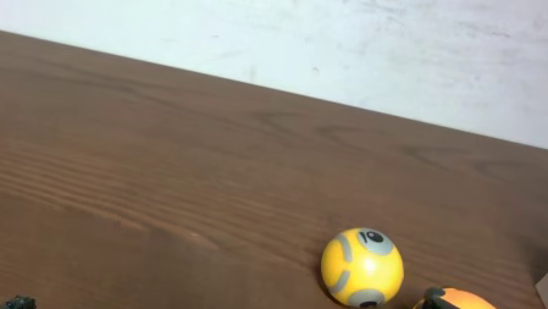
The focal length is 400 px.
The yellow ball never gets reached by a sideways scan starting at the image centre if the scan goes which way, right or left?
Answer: left
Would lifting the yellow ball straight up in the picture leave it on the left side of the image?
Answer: no
